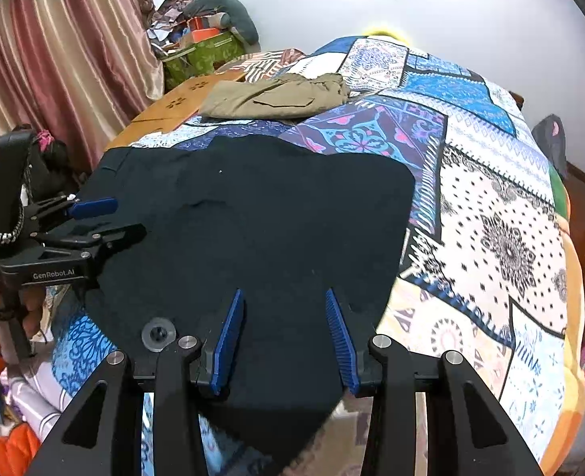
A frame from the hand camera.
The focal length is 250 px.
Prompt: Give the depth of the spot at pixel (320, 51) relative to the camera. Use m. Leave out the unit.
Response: 0.644

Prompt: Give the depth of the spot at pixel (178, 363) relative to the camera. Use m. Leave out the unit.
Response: 0.063

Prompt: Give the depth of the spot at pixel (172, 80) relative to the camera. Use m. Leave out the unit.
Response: 1.409

